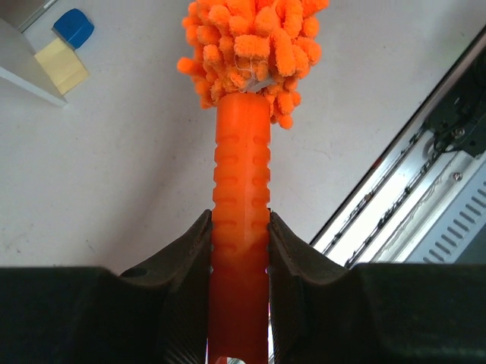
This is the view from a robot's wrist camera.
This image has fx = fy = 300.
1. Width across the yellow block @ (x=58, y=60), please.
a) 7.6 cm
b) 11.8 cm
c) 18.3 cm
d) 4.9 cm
d
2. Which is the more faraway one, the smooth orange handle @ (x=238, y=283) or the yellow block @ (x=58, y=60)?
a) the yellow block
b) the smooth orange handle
a
